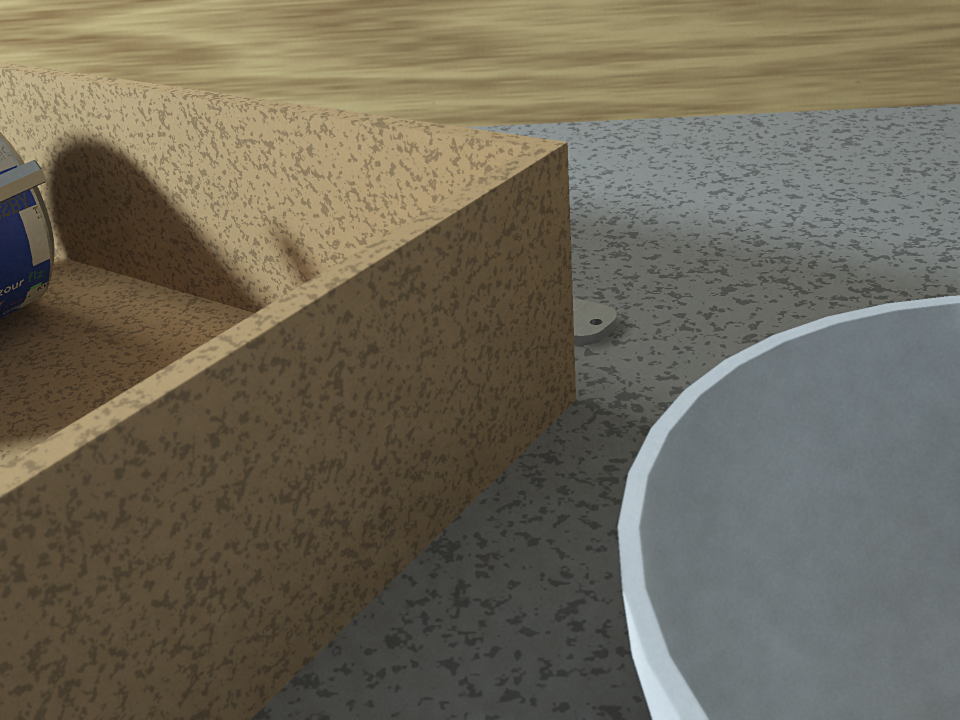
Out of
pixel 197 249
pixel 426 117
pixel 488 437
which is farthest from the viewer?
pixel 426 117

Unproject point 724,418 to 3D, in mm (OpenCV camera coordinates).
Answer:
(44, 10, 187)

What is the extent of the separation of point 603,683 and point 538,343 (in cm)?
9.2

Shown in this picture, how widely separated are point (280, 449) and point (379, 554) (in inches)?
1.83

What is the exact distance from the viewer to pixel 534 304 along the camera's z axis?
0.851 ft

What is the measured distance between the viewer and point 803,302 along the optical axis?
33.1cm

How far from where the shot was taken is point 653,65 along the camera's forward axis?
71.4 cm

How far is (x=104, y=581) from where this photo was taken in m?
0.164

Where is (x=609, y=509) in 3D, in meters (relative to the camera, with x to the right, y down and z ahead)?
(0.031, 0.036, 0.250)

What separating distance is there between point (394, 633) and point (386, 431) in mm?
43

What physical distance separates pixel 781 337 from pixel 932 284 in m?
0.168

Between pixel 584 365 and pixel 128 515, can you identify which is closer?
pixel 128 515

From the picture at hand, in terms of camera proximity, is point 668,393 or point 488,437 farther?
point 668,393

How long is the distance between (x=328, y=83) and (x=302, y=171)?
0.463 metres

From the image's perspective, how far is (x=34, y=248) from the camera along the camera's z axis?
1.088 feet

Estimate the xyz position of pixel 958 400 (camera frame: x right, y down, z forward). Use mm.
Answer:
(95, 8, 207)

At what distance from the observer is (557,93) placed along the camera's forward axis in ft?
2.394

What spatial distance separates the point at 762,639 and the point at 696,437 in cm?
3.9

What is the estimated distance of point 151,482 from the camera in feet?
0.549

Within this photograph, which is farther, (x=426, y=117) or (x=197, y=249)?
(x=426, y=117)

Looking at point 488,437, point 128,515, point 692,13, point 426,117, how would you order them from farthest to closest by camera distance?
point 426,117 > point 692,13 > point 488,437 > point 128,515

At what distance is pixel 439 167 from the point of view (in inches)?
10.72

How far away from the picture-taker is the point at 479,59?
0.722 metres
